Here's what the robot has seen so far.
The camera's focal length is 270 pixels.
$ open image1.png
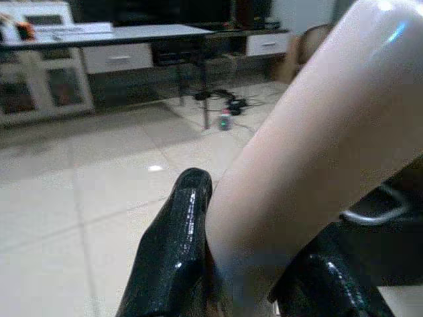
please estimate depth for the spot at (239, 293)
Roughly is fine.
66 mm
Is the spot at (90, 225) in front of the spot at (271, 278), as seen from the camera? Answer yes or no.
No
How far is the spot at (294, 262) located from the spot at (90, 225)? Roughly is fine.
1199 mm
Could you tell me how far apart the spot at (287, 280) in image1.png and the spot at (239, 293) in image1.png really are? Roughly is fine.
12 mm
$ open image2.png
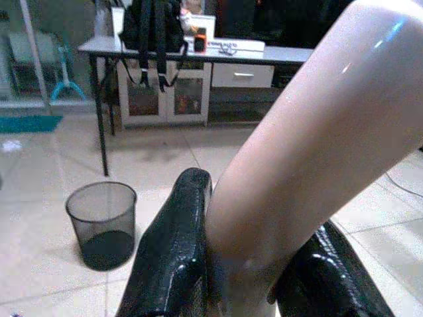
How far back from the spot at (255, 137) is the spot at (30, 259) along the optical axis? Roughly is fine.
892 mm
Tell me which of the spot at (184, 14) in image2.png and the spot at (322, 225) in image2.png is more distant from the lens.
The spot at (184, 14) in image2.png
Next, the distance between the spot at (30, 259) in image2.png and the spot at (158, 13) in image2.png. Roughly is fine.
1024 mm
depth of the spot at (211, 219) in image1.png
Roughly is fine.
63 mm
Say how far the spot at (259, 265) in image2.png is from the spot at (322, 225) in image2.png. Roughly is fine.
17 mm
